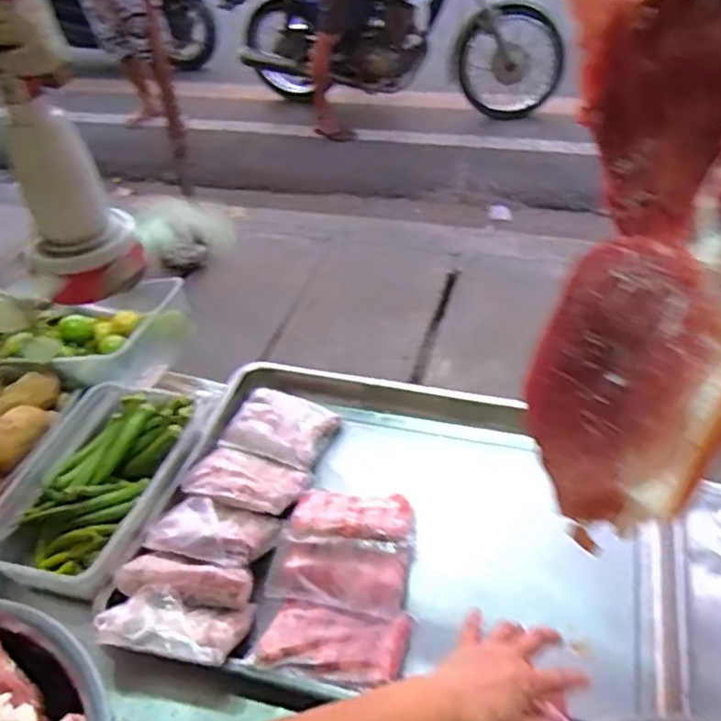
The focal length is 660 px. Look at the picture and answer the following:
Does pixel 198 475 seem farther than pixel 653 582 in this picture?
Yes

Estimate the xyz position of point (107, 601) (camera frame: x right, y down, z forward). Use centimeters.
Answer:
(-25.7, 24.4, 71.0)

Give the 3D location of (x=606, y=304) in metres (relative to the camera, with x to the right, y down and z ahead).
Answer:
(0.098, -0.022, 0.256)

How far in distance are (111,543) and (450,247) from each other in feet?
5.886

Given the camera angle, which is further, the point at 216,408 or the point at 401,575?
the point at 216,408

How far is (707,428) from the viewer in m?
0.231

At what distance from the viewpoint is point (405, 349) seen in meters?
2.016

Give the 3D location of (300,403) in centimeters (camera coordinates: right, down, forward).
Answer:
(-8.0, 5.6, 89.7)

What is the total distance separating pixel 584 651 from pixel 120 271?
21.64 inches

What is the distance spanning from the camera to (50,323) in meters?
0.941

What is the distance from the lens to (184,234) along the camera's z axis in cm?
230.8

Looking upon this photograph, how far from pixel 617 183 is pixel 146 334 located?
631 mm

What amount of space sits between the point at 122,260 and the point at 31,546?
0.442 metres

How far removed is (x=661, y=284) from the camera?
0.808 feet

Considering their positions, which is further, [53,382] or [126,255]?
[53,382]

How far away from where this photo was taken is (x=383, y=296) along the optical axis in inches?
87.67

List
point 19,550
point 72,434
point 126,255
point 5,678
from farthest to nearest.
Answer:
point 72,434, point 19,550, point 5,678, point 126,255

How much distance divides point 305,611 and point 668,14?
1.971ft

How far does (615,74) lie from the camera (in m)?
0.368

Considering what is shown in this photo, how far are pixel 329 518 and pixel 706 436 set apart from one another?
543 mm

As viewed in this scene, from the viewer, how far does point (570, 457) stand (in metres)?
0.283

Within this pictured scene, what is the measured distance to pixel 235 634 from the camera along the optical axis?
0.661 meters

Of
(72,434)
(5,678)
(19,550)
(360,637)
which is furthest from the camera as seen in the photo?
(72,434)
